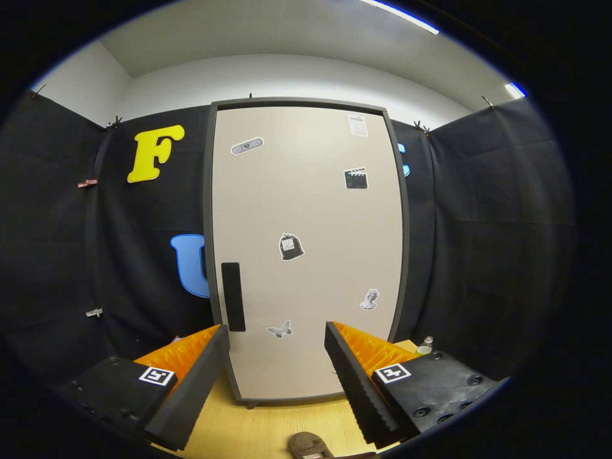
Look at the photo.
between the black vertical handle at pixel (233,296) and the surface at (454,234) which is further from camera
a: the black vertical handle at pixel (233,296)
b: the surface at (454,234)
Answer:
b: the surface at (454,234)
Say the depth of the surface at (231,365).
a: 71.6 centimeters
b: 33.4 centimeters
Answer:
b: 33.4 centimeters
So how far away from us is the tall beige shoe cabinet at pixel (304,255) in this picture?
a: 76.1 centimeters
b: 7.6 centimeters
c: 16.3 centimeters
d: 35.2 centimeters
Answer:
d: 35.2 centimeters
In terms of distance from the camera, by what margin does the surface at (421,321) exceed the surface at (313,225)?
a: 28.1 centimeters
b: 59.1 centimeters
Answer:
b: 59.1 centimeters
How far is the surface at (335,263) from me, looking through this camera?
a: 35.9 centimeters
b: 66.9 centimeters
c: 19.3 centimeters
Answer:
a: 35.9 centimeters
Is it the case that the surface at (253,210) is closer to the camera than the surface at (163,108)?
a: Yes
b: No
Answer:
a: Yes
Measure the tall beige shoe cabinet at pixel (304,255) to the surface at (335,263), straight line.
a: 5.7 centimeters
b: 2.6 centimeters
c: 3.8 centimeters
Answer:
a: 5.7 centimeters
